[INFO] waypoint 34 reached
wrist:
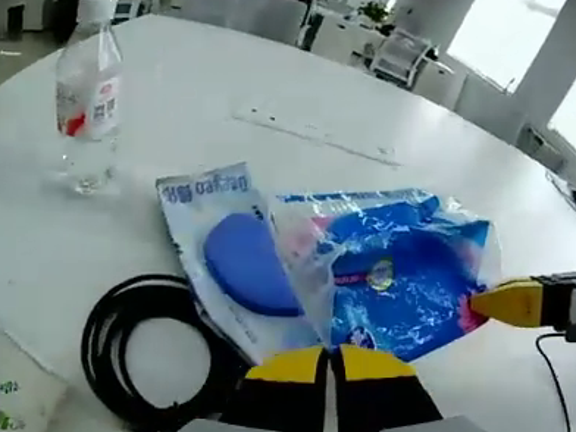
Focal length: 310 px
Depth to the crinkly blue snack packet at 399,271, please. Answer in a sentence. It's about 0.15 m away.
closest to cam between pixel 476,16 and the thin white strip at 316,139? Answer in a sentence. It's the thin white strip at 316,139.
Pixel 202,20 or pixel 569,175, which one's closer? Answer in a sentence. That would be pixel 202,20.
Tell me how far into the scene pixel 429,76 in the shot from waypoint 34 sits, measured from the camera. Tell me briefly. Around 2.83 m.
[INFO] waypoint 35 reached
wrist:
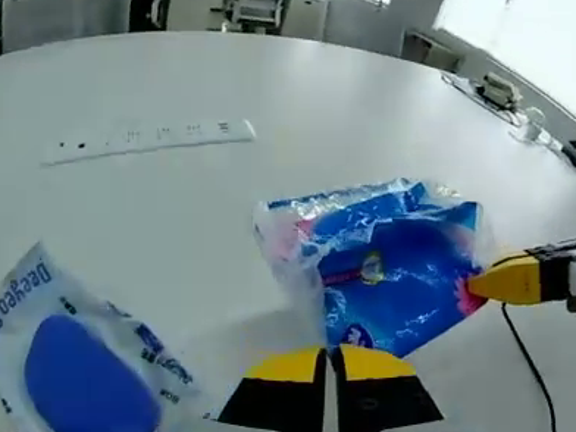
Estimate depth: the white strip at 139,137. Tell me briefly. Close to 0.35 m.
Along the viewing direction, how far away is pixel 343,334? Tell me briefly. 0.12 m, roughly.
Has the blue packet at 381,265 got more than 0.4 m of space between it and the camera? Nope.
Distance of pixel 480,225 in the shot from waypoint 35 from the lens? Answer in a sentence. I'd estimate 0.17 m.
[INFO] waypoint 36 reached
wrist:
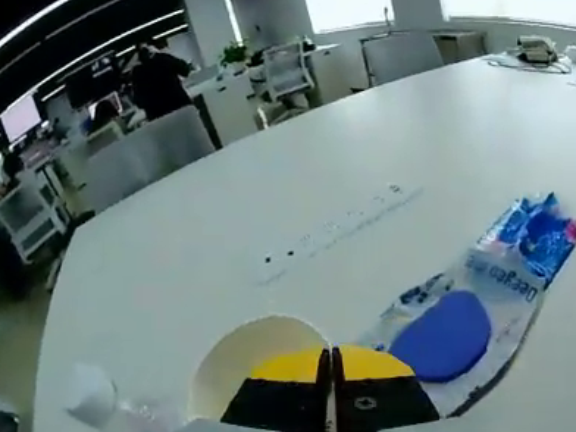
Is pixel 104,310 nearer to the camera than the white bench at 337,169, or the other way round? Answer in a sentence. I'd say pixel 104,310.
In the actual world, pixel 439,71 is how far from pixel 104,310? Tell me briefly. Just about 1.33 m.
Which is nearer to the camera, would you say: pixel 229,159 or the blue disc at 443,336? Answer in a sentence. I'd say the blue disc at 443,336.
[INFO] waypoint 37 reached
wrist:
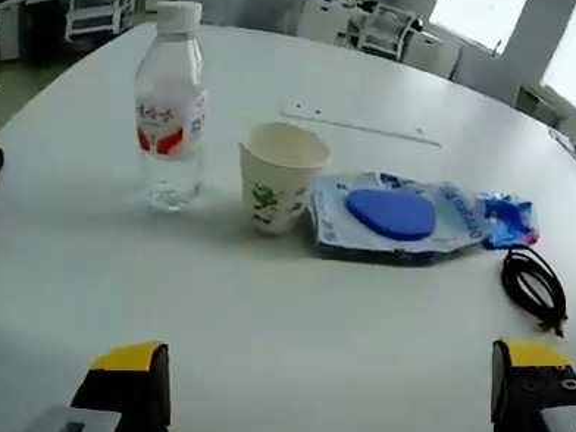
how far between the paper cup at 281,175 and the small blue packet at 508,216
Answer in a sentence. It's about 0.34 m.
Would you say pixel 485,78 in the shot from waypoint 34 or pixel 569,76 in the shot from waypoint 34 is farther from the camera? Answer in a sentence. That's pixel 485,78 in the shot from waypoint 34.
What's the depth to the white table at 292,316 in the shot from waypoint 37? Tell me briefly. 0.22 m.
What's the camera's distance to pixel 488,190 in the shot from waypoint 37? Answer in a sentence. The camera is 0.43 m from pixel 488,190 in the shot from waypoint 37.
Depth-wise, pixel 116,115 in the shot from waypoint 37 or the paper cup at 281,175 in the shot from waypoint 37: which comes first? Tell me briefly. The paper cup at 281,175 in the shot from waypoint 37.
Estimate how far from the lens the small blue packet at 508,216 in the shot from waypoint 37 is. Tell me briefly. Roughly 0.36 m.
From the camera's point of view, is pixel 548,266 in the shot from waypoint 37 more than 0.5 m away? Nope.
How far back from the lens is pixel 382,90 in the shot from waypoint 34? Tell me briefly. Around 0.83 m.
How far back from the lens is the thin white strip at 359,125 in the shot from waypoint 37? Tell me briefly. Depth: 0.48 m.
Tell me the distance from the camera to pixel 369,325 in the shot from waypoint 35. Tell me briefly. Roughly 0.14 m from the viewpoint.
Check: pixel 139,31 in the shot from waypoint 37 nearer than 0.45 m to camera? Nope.
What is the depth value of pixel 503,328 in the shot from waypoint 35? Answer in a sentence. It's roughly 0.26 m from the lens.
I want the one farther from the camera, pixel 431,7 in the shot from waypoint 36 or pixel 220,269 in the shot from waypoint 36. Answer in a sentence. Pixel 431,7 in the shot from waypoint 36 is further.
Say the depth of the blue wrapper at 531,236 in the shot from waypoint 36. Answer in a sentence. I'd estimate 0.28 m.
